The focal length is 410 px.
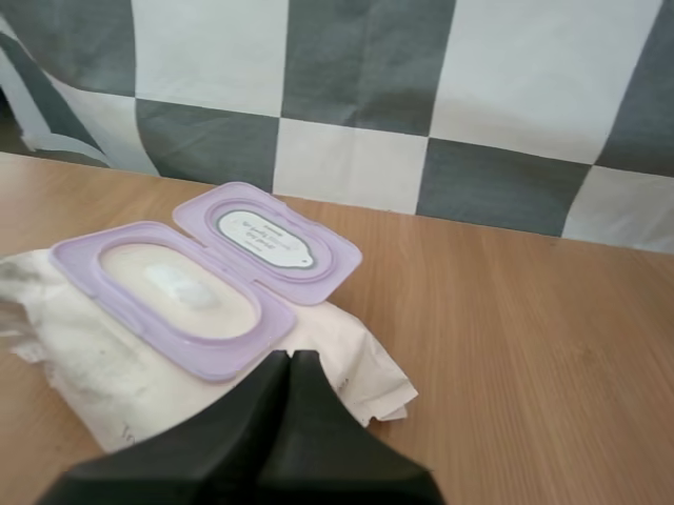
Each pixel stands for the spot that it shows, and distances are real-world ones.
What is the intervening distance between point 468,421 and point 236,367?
14.7cm

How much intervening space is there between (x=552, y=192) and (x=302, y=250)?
28.9 centimetres

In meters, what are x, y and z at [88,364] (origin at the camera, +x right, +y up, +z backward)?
(-0.103, -0.045, -0.166)

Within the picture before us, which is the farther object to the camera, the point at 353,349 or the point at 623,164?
the point at 623,164

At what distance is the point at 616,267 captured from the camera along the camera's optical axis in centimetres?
38.6

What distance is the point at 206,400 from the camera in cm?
15.3

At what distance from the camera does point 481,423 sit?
23.8 centimetres

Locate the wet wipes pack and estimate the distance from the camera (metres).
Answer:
(63, 363), 0.173 metres

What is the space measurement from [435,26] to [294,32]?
0.436 feet

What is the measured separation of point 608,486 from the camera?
0.698 ft

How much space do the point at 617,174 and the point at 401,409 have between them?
1.061 feet

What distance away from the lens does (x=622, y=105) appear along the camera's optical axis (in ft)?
1.16

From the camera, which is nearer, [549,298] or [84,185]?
[549,298]

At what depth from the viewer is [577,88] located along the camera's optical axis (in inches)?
14.01

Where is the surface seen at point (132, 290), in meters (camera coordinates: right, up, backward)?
(-0.096, -0.016, -0.187)

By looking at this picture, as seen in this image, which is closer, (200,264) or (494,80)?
(200,264)

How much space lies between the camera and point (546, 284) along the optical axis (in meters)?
0.35

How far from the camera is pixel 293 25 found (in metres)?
0.39
